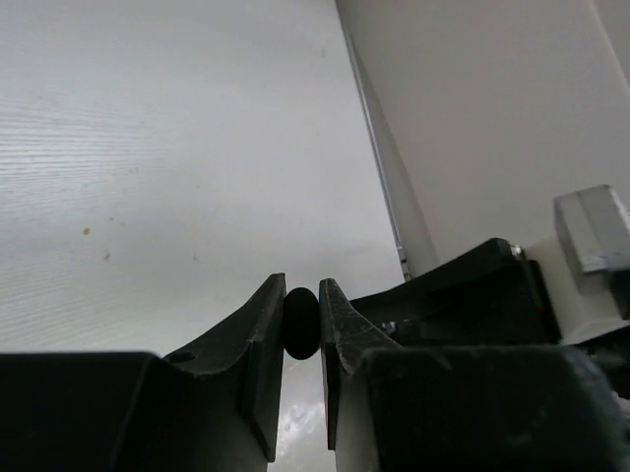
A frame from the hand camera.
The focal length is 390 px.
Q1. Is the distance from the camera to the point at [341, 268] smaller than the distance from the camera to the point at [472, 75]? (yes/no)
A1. Yes

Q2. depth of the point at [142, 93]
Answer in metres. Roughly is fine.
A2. 0.39

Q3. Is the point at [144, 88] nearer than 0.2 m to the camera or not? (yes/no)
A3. No

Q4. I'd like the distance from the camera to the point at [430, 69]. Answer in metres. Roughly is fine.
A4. 0.77

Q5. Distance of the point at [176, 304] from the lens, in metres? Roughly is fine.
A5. 0.38

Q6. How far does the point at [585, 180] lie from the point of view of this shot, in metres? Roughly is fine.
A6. 0.68

